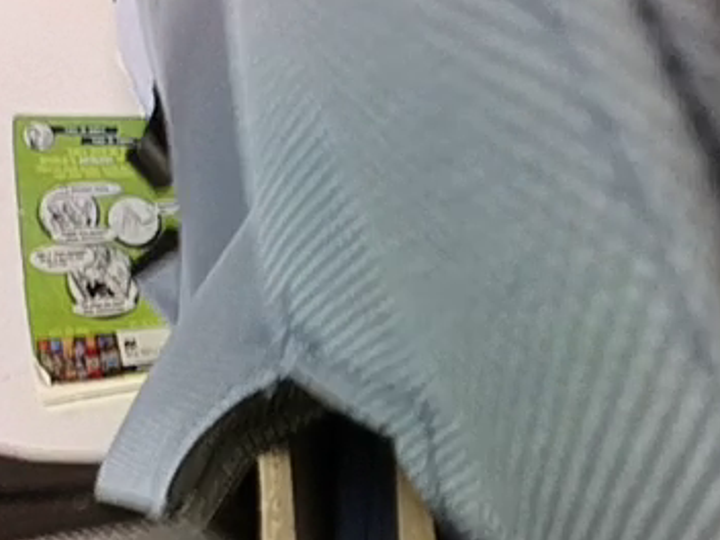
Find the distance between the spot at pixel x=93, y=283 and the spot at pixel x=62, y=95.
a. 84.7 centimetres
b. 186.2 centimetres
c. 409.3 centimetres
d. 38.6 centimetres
d. 38.6 centimetres
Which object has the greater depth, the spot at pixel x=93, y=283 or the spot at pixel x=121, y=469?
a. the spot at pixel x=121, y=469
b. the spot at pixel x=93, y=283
b. the spot at pixel x=93, y=283
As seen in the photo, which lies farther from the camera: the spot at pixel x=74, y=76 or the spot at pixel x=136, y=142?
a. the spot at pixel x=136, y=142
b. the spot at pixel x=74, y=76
b. the spot at pixel x=74, y=76
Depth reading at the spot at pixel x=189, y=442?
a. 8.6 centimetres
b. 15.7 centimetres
a. 8.6 centimetres
